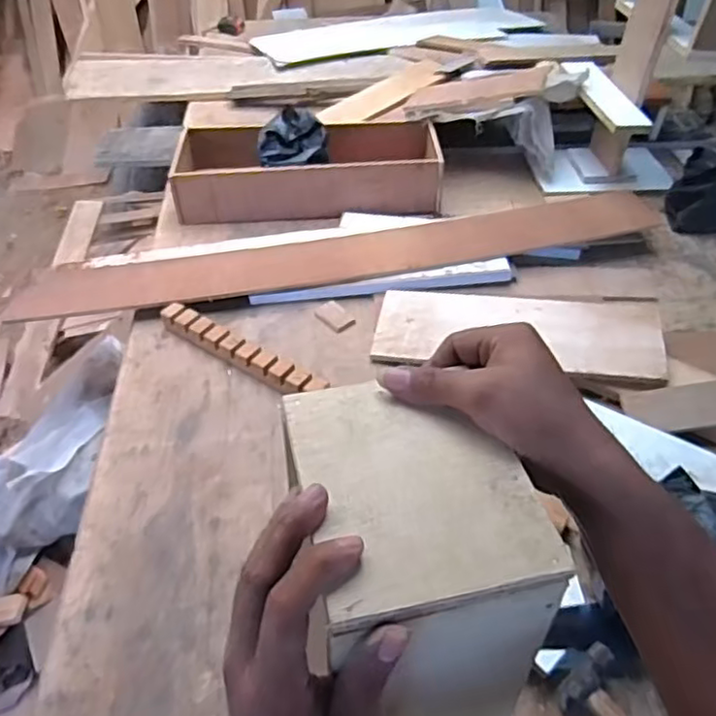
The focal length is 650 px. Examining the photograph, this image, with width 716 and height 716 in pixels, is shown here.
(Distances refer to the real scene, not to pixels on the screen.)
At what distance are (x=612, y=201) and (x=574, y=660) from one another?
2.969 ft

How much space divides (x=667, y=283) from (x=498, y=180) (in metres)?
0.481

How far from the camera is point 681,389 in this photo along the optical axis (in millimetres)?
971

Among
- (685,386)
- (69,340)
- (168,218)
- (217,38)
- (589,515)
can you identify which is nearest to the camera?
(589,515)

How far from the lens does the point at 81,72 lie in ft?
5.739

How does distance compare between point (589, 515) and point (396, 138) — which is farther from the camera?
point (396, 138)

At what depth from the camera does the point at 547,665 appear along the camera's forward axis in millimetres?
708

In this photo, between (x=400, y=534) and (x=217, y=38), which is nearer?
(x=400, y=534)

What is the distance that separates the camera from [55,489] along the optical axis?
1.160 m

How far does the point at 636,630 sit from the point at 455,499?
13.1 centimetres

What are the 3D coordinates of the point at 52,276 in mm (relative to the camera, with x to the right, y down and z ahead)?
(-576, -155, 1233)

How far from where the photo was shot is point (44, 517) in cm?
119.1

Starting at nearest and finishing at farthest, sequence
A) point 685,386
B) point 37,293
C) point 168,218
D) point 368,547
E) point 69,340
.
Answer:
point 368,547
point 685,386
point 37,293
point 168,218
point 69,340

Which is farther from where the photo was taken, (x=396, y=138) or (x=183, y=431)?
(x=396, y=138)

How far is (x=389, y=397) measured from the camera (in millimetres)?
407

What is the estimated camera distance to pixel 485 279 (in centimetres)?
121.3

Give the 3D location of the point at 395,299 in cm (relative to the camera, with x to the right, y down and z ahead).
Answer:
(6.6, -10.4, 116.1)

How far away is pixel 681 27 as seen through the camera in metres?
1.203

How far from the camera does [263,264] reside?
1.212 m

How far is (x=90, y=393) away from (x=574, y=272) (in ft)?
3.194

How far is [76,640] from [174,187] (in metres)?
0.885

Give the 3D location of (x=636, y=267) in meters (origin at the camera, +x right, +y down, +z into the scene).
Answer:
(0.535, -0.174, 1.253)

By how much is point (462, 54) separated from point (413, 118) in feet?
1.427
